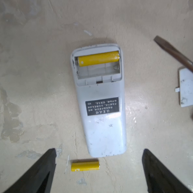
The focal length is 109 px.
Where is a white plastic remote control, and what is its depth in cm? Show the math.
Pixel: (100, 117)
Opposite edges: (94, 45), (112, 155)
Apparent size = √((112 - 94)² + (155 - 45)²) = 111 px
True size ≈ 13.2 cm
Depth = focal length · true size / apparent size = 109 · 13.2 / 111 = 13.0 cm
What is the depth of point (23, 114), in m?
0.144
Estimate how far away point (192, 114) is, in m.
0.154
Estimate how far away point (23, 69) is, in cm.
12.6
